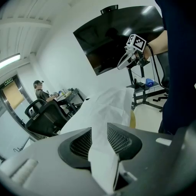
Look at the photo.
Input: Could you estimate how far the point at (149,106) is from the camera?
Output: That's 974mm.
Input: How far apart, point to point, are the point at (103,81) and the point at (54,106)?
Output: It's about 1058mm.
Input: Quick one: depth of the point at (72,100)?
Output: 1874mm from the camera.
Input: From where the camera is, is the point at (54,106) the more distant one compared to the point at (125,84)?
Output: no
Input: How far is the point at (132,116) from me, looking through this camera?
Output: Somewhere near 365mm.
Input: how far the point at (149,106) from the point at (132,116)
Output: Best guess: 1040mm.
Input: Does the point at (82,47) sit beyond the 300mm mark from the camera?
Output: yes
